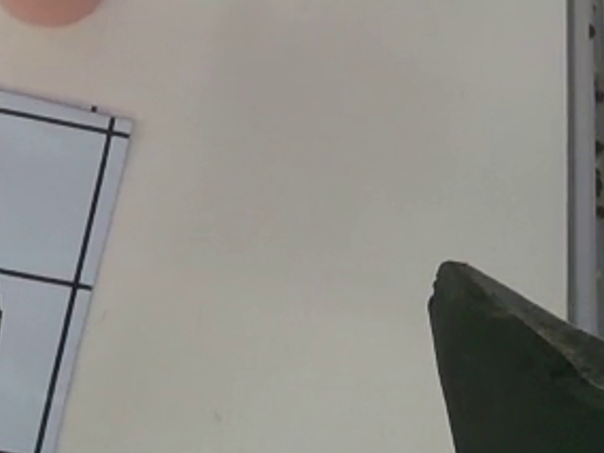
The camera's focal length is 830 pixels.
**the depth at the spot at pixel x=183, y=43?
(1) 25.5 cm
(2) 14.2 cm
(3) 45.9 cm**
(3)

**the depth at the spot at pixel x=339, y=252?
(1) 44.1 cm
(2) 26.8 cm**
(1)

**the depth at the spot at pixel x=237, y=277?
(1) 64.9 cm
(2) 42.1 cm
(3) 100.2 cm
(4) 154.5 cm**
(2)

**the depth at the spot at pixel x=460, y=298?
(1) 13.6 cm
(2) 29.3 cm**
(1)

